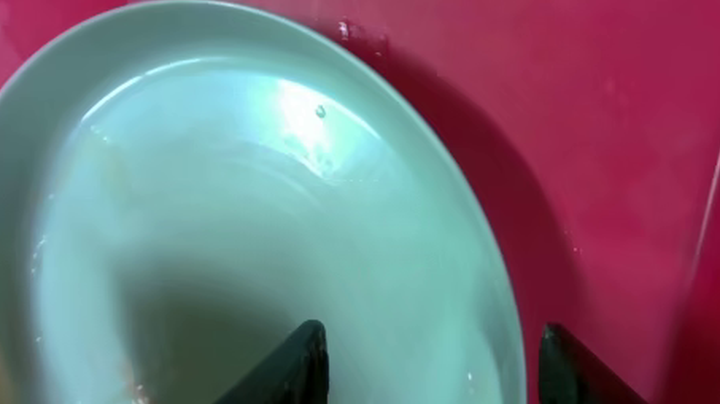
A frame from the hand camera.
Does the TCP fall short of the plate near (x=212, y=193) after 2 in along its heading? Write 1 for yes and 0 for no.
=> 1
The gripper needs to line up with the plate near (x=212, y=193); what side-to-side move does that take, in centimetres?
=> Left: 6.5 cm
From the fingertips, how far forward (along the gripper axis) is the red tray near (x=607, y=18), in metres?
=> Around 0.052 m
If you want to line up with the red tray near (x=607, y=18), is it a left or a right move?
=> Right
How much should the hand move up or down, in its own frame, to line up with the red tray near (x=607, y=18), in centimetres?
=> Up: 5.1 cm
